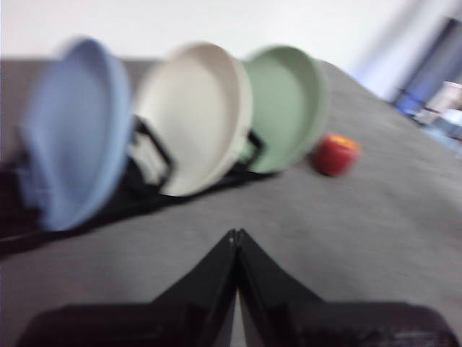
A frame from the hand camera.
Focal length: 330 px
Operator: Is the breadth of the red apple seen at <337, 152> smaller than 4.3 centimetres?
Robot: no
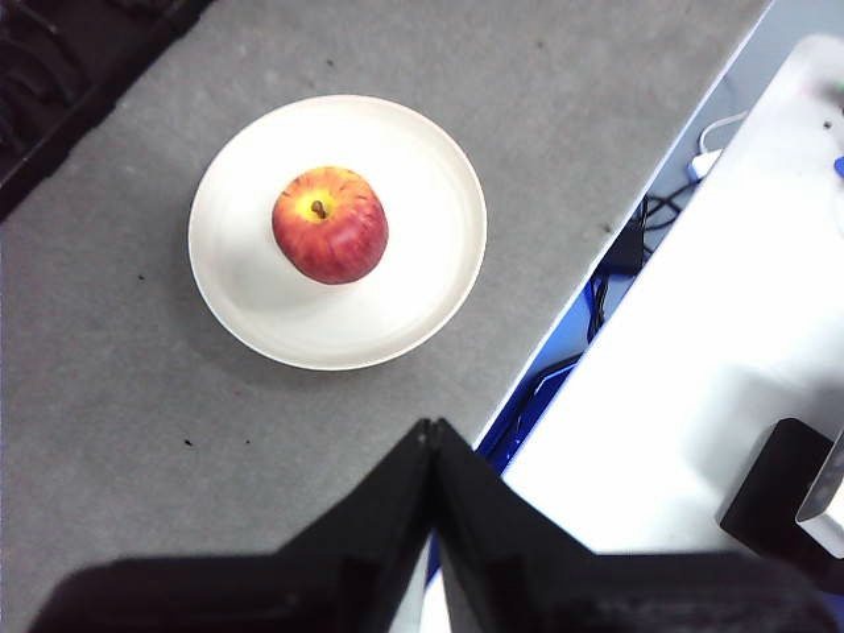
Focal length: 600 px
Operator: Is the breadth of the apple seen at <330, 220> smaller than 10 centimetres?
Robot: yes
